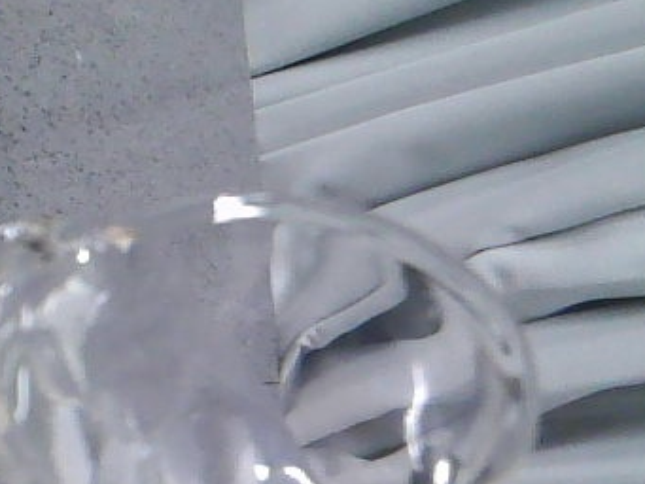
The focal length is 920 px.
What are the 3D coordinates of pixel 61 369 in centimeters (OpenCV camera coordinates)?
(-3.1, 1.5, 10.9)

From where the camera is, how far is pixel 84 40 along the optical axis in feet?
1.420

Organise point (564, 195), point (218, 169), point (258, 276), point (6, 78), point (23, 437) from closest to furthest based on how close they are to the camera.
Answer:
point (23, 437) < point (258, 276) < point (6, 78) < point (564, 195) < point (218, 169)

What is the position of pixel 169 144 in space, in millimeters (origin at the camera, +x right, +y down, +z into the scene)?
(-82, -52, 492)

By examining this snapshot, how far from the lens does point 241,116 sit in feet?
1.920

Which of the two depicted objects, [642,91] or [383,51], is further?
[383,51]

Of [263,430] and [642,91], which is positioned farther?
[642,91]

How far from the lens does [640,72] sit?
508 millimetres

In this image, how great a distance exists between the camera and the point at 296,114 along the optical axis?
0.597m

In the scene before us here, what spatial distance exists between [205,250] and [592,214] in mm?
403

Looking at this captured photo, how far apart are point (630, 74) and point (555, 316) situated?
0.134m

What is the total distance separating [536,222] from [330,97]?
0.158 m

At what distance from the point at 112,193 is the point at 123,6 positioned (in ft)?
0.349

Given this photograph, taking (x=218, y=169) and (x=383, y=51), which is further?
(x=383, y=51)

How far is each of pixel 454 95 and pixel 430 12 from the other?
2.85 inches

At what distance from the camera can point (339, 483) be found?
10.9 centimetres

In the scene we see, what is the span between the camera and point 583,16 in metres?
0.528

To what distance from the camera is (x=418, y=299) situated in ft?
0.478

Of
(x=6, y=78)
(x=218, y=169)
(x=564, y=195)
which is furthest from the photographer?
(x=218, y=169)

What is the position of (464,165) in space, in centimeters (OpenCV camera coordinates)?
(8.4, -4.5, 55.8)

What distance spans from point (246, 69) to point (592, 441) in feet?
1.019

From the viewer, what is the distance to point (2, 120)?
36.7cm

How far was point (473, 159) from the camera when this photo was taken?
555 millimetres
